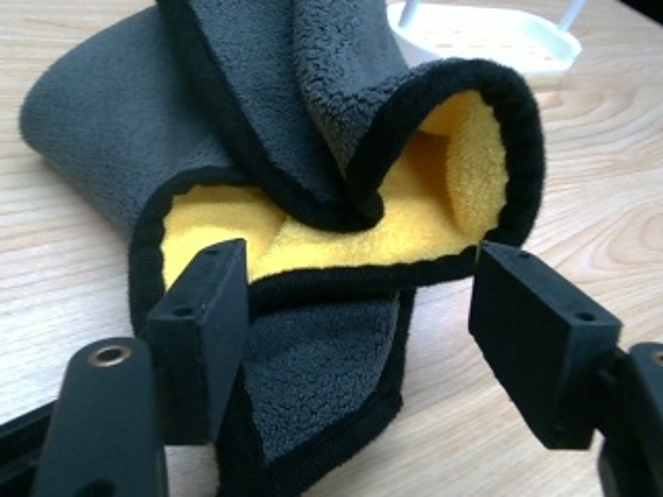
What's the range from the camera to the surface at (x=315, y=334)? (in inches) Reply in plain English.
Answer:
5.4 inches from the camera.
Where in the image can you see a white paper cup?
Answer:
I can't tell, because I don't see any white paper cup.
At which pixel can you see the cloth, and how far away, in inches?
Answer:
(x=293, y=206), 5.8 inches
